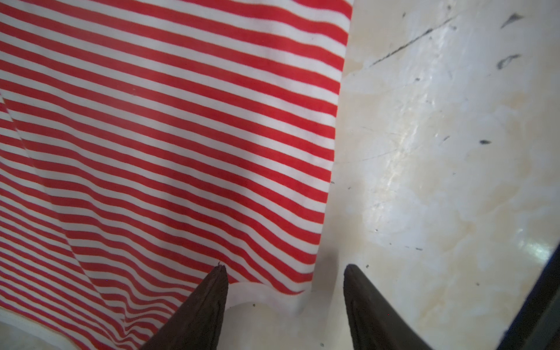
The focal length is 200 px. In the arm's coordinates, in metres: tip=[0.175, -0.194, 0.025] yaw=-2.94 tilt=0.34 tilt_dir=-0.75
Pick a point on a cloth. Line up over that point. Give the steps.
Cloth: pixel (168, 114)
Spot straight below the gripper: (286, 258)
Offset right in the image ≈ -0.066 m
Offset up in the image ≈ 0.075 m
Image right, in the arm's axes = (cos(yaw), sin(yaw)) = (cos(-2.94), sin(-2.94)) = (-0.980, -0.200)
Image up, in the arm's axes = (-sin(yaw), cos(yaw)) = (0.200, -0.980)
Move = offset right * image right + offset up * image up = -0.066 * (-0.980, -0.200) + 0.075 * (0.200, -0.980) = (0.080, -0.060) m
New position = tip + move = (0.175, -0.194) + (0.080, -0.060) = (0.255, -0.254) m
Length of the move = sqrt(0.080^2 + (-0.060)^2) = 0.100 m
Lined up before moving (within 0.02 m)? 0.100 >= 0.02, so no
